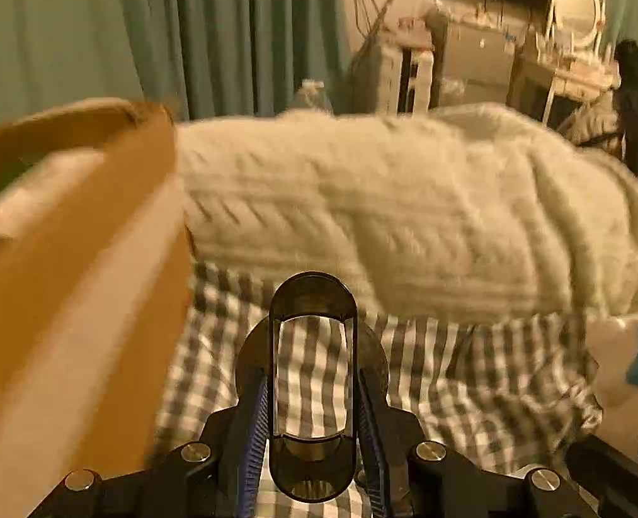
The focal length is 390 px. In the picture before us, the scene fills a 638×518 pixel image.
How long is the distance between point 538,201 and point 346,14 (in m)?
1.924

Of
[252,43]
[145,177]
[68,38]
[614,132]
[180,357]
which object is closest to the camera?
[145,177]

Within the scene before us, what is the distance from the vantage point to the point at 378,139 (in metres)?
0.325

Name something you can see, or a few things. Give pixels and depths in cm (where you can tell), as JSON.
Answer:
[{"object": "pale tape band", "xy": [71, 366]}, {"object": "white oval mirror", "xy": [577, 5]}, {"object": "thick cream cable-knit blanket", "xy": [420, 216]}, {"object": "checked cloth", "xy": [451, 373], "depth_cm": 29.9}]

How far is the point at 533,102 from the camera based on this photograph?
1753mm

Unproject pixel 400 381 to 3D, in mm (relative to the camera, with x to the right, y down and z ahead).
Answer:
(66, 98, 296)

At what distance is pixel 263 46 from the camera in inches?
74.07

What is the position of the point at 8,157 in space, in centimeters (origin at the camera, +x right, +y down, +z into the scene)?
(-21.7, -7.6, 20.0)

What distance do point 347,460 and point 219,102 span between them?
2293mm

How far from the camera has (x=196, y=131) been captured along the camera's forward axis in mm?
323

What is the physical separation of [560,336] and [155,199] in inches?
12.49

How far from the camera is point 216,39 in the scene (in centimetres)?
184.0

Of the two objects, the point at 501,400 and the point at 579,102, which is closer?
the point at 501,400

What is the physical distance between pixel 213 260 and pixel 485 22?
201.1cm

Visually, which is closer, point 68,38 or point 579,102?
point 68,38

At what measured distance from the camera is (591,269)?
279 mm

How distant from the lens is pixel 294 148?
0.310m

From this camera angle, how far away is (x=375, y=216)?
29.6 cm
